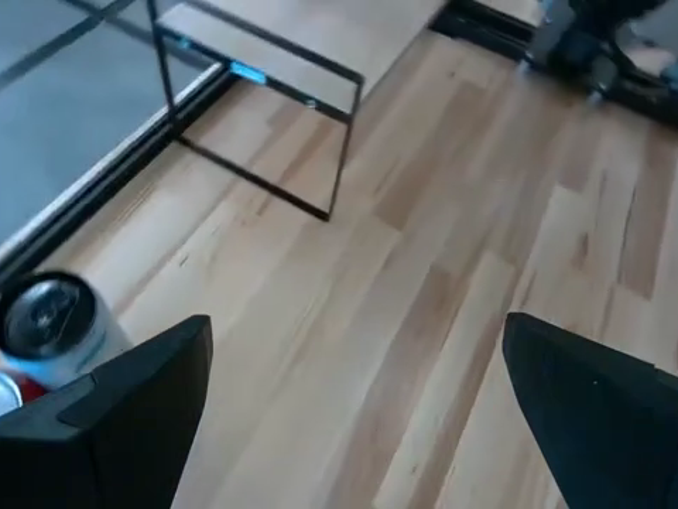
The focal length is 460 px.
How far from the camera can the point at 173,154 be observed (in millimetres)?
500

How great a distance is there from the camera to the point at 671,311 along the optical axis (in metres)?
0.492

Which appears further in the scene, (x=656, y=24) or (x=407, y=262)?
(x=656, y=24)

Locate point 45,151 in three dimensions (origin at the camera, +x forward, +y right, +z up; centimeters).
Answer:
(151.9, -100.9, 35.3)

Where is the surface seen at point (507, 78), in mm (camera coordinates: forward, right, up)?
(662, 240, 251)

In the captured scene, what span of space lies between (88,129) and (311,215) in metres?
1.473

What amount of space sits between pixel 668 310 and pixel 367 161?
1.176 feet

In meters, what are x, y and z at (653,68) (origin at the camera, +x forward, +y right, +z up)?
(0.721, 0.482, 0.286)

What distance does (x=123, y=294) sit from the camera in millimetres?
408

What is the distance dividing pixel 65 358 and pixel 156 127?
13.17 inches

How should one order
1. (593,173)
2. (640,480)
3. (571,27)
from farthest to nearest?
1. (571,27)
2. (593,173)
3. (640,480)

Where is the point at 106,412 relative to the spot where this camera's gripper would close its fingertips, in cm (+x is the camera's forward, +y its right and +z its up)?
(-4.7, -3.8, -0.2)

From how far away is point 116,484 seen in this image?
0.065 meters

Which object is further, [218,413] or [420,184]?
[420,184]

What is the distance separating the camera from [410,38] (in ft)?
1.396

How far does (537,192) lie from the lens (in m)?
0.554

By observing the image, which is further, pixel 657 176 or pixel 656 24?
pixel 656 24

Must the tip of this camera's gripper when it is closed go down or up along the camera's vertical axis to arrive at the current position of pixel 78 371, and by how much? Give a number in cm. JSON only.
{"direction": "down", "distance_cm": 4.6}

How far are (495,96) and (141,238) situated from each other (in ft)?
1.623

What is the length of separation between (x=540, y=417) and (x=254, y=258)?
1.244 feet

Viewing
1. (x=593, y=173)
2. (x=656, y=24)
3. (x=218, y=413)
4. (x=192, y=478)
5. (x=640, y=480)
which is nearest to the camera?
(x=640, y=480)

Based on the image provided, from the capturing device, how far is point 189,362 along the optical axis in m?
0.090

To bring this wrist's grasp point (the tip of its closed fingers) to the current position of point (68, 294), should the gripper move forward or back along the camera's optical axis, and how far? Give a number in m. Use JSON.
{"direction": "forward", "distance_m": 0.135}

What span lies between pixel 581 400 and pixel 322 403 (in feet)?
1.075

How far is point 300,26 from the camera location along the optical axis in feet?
1.348

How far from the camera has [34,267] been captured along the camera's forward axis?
40.7 centimetres

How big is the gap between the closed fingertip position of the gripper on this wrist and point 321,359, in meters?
0.307
